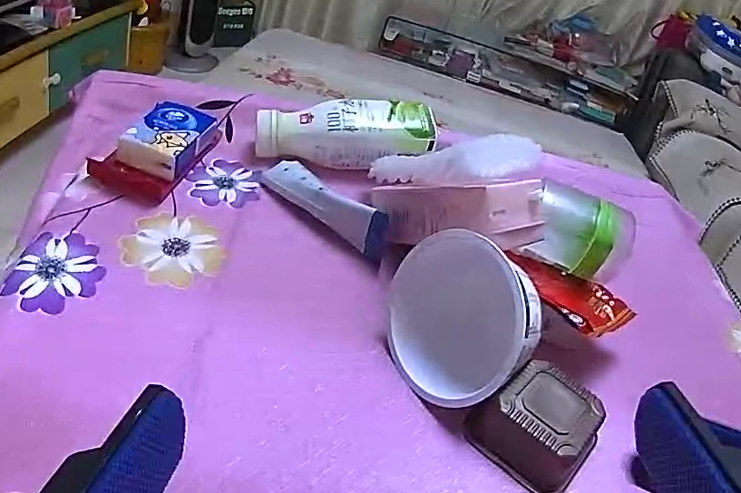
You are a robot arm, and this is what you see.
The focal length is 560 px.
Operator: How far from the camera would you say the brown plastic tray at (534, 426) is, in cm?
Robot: Maybe 28.1 cm.
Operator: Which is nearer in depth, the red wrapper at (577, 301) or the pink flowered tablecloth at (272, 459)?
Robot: The pink flowered tablecloth is nearer.
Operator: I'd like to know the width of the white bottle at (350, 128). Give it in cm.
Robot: About 6.0 cm, judging by the image.
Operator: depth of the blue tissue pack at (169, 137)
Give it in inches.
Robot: Roughly 15.7 in from the viewpoint.
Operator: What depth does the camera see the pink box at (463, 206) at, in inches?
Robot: 13.1 in.
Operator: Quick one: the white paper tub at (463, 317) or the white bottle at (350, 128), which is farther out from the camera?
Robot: Probably the white bottle.
